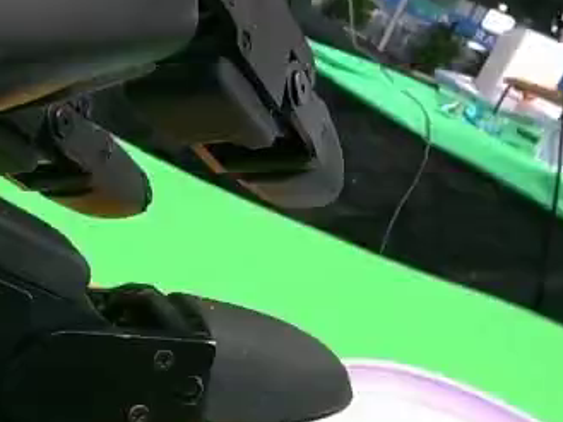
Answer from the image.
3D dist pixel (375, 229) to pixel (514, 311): 0.368 m
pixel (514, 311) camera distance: 0.566 m
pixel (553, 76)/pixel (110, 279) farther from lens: Pixel (553, 76)
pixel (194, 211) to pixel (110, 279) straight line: 0.148 m
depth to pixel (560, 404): 0.421 m
